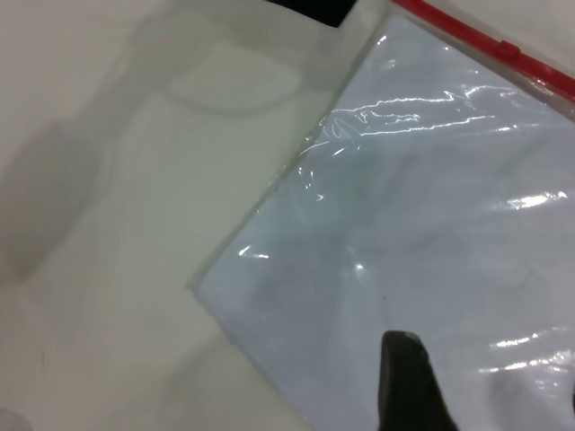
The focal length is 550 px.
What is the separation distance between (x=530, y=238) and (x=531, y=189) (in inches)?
1.01

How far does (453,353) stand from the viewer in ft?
0.90

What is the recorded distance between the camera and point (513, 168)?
286mm

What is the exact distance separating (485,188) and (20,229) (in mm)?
361

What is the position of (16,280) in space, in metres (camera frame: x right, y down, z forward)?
(-0.210, 0.048, 0.436)

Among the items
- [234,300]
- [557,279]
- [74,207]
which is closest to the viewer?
[557,279]

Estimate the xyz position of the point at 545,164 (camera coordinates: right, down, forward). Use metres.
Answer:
(0.134, -0.028, 0.280)

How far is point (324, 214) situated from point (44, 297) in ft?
0.76

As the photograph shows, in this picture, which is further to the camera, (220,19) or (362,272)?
(220,19)

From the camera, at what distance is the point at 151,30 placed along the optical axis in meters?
0.45

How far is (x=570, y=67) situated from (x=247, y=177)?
19.6cm

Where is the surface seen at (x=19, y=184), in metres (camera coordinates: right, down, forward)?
(-0.223, -0.030, 0.468)

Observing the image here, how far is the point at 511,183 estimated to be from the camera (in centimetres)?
28.5

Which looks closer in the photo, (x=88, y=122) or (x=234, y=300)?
(x=234, y=300)

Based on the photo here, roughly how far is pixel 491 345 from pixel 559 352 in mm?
29

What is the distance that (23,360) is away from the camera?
408 millimetres

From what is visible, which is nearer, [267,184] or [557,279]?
[557,279]

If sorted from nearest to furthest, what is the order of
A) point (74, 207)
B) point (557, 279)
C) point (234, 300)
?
point (557, 279), point (234, 300), point (74, 207)

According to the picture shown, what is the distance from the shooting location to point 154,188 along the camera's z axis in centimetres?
39.9

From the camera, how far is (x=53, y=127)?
469mm

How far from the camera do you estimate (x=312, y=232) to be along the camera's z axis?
0.33 m

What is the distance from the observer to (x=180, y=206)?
1.257 ft

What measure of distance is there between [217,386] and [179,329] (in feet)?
0.15
